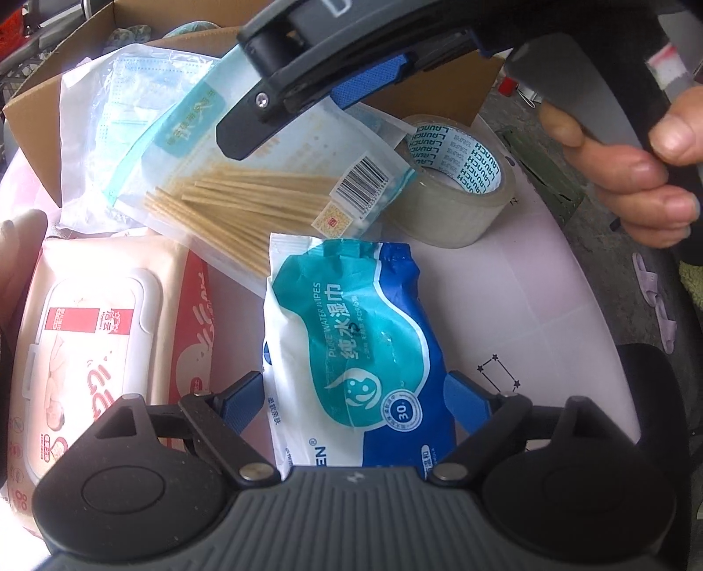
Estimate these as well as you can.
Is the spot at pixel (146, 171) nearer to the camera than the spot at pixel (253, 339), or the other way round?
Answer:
spot at pixel (146, 171)
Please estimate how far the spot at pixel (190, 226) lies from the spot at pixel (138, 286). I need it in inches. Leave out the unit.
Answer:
1.7
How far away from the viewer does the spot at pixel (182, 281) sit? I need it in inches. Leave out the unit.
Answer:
5.5
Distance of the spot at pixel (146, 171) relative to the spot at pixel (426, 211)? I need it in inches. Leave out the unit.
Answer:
6.8
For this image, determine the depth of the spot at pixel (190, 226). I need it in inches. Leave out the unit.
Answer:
6.0
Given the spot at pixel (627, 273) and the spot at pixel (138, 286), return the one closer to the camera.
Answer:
spot at pixel (138, 286)
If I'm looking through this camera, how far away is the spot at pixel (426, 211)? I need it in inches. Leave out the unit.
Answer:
8.2
